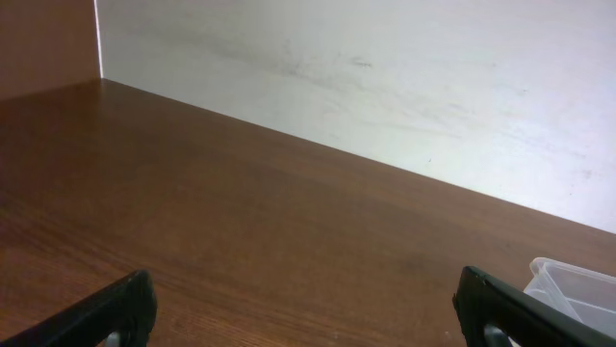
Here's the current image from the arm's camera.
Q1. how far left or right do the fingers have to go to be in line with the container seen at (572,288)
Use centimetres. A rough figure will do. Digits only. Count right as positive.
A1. 24

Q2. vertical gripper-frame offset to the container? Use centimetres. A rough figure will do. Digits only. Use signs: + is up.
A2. -15

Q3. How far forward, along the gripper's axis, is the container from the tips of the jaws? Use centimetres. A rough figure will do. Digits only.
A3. 14

